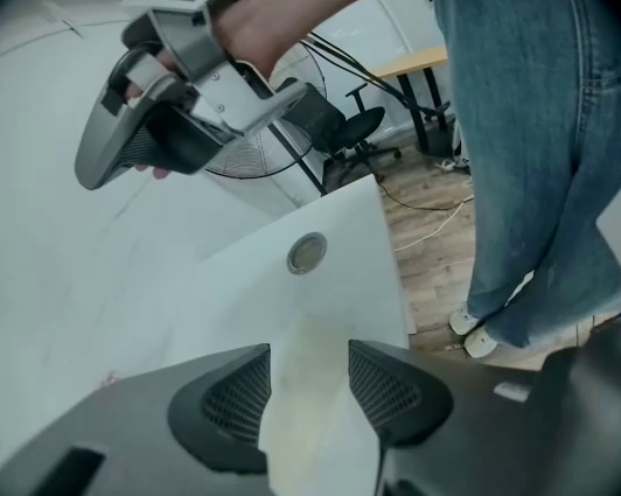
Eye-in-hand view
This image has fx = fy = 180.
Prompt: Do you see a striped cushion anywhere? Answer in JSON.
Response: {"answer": false}

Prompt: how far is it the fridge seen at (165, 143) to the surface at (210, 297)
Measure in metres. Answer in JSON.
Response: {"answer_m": null}

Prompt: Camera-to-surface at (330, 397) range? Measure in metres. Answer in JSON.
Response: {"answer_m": 0.116}

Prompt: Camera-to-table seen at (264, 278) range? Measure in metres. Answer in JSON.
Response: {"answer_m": 0.271}

